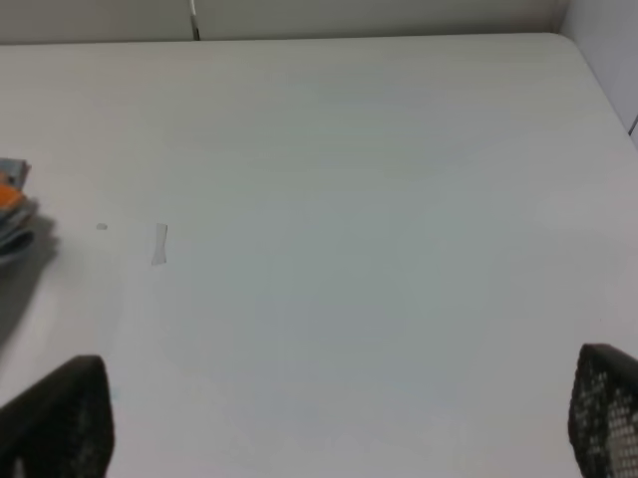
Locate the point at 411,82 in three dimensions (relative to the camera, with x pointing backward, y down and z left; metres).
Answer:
(-0.614, -0.160, -0.091)

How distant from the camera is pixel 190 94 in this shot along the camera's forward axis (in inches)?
23.35

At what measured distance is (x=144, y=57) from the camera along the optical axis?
631mm

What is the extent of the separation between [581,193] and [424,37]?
26.2 cm

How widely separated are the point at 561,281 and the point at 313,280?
18.3 cm

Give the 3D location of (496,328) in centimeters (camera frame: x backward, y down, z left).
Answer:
(-42.3, 6.1, -12.2)

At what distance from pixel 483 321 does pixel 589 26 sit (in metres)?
0.377

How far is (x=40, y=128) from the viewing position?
553mm

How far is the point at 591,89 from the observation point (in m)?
0.609

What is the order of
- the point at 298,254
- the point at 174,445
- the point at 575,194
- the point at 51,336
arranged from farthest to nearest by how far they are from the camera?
the point at 575,194
the point at 298,254
the point at 51,336
the point at 174,445

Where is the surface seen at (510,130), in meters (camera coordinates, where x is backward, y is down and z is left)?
(-0.566, -0.102, -0.176)

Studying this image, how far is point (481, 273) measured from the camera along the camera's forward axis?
45.5 cm

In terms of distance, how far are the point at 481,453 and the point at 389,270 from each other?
14.6 centimetres

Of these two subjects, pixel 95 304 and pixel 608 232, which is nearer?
pixel 95 304

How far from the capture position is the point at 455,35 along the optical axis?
67.0 cm

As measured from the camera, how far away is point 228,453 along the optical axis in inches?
14.47

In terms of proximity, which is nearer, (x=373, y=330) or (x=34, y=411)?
(x=34, y=411)

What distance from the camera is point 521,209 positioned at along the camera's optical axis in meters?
0.498

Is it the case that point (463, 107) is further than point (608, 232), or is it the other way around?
point (463, 107)

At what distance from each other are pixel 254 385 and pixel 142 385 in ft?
0.236

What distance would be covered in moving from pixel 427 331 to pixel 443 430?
7.1 centimetres

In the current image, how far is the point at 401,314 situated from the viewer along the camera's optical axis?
1.416ft

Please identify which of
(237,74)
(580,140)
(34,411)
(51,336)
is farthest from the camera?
(237,74)
